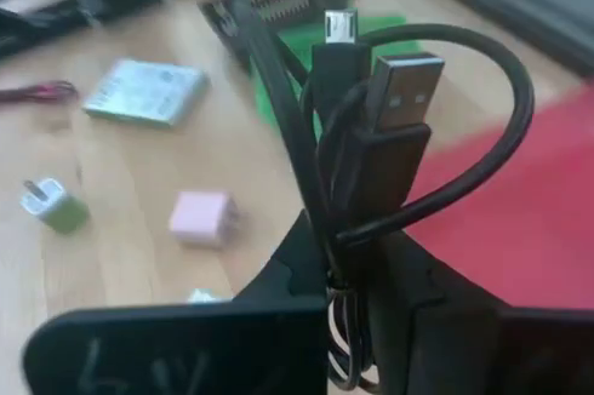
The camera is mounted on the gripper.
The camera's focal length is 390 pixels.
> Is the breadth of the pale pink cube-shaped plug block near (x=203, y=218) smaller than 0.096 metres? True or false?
True.
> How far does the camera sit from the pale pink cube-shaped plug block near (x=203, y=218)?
31.7 centimetres.
